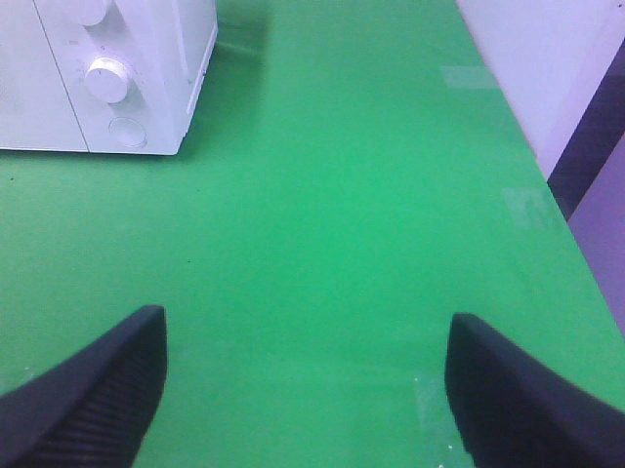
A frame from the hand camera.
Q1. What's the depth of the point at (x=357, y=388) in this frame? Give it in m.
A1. It's 0.357 m away.

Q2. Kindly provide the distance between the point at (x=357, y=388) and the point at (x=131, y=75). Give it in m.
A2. Approximately 0.331 m.

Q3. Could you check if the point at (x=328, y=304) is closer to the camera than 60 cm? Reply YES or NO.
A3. YES.

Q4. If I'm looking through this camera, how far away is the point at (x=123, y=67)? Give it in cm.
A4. Roughly 43.3 cm from the viewpoint.

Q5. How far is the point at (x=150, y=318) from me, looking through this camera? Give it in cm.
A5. Estimated at 10.6 cm.

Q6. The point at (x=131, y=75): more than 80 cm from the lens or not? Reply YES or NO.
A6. NO.

